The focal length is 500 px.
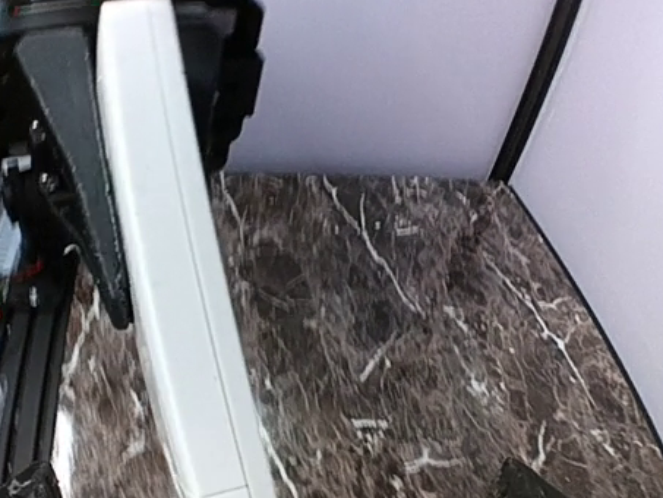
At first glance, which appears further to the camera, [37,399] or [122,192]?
[37,399]

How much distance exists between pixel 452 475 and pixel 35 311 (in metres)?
0.489

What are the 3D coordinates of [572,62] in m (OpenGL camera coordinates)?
(0.408, 0.304, -0.734)

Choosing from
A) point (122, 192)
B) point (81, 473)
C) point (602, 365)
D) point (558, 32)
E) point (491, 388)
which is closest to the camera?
point (122, 192)

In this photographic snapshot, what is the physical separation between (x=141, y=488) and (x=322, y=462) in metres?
0.174

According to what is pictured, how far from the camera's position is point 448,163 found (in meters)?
0.899

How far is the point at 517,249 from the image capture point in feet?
2.481

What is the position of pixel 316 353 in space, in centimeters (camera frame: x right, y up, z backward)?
(-1.5, -11.6, -54.9)

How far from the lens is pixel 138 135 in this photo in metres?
0.087

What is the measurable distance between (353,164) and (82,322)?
516 millimetres

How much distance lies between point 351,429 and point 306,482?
0.247 feet

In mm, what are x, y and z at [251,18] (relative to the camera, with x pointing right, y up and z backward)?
(-26, 77, -155)

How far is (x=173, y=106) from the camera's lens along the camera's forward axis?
9.0cm

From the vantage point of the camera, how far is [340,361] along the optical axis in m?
0.548

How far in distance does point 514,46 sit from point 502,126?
16.1 cm

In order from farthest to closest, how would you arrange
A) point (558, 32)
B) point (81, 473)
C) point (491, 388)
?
point (558, 32)
point (491, 388)
point (81, 473)

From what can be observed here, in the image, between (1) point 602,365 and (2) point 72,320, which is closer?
(2) point 72,320

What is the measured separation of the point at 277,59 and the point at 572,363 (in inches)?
23.07

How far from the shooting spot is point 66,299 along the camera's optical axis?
1.715 ft

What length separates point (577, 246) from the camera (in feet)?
2.468

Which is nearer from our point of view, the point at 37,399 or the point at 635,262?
the point at 37,399

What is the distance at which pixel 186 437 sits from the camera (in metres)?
0.080

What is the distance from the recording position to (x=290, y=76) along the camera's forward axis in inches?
27.93
